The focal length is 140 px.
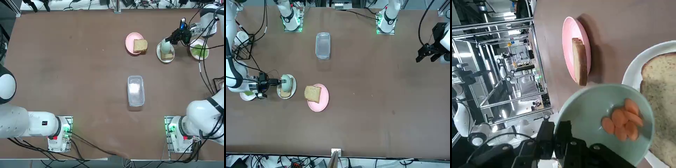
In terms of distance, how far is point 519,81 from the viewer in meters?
3.17

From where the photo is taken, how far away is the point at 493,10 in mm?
6235

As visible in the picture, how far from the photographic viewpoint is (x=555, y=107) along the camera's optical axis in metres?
1.44

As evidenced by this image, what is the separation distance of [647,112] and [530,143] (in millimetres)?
126

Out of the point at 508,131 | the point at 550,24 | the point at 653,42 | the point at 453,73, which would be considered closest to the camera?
the point at 653,42

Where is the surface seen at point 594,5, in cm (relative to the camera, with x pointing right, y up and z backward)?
(6.3, 17.2, -28.8)

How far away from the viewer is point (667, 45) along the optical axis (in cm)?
13.9

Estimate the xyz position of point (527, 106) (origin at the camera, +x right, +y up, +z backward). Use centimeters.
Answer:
(-194.2, -109.9, -704.2)

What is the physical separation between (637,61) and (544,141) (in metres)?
0.16

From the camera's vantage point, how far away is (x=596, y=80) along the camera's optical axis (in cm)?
36.4

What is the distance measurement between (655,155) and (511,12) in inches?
306.77

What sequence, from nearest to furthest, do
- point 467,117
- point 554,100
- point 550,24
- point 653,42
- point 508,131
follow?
point 653,42 < point 550,24 < point 467,117 < point 508,131 < point 554,100

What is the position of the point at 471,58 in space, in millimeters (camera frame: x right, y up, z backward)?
(-2090, 602, -3004)

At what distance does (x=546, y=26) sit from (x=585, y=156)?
90.9 cm

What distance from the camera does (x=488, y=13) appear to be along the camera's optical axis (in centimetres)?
623.1

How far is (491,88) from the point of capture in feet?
13.45

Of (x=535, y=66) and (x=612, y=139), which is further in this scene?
(x=535, y=66)

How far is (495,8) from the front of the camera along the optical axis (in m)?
6.22

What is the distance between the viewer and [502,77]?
3.10 metres

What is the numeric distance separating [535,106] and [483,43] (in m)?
4.27

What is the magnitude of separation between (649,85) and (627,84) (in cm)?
5.1

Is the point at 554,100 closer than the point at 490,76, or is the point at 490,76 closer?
the point at 554,100
